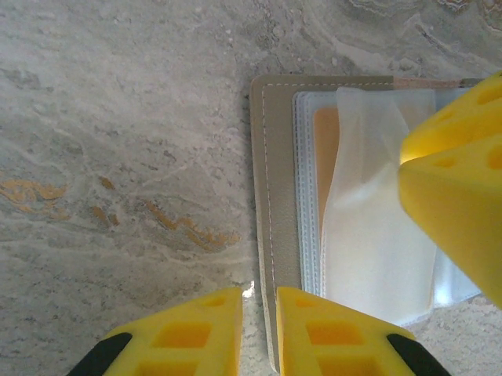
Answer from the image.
Operator: Counting pixel columns from the left edge, does the cloudy white sleeve @ (376, 236) come before the middle column?
Robot: no
Operator: Which direction, left or right as seen in the image, should the orange credit card @ (325, 148) be nudged to get it closer to the broken orange-brown vein @ (174, 225)?
Robot: left
Operator: If the broken orange-brown vein @ (174, 225) and the orange credit card @ (325, 148) swapped places, which way would the orange credit card @ (325, 148) have to move across the image, right or left?
Robot: left
Operator: Turning the image 90 degrees clockwise, in which half would the cloudy white sleeve @ (376, 236) land, bottom or top?
Robot: bottom
Operator: If the picture were mirrored top-to-bottom, would the cloudy white sleeve @ (376, 236) then sit nearer the top edge than the orange credit card @ (325, 148)?
Robot: yes
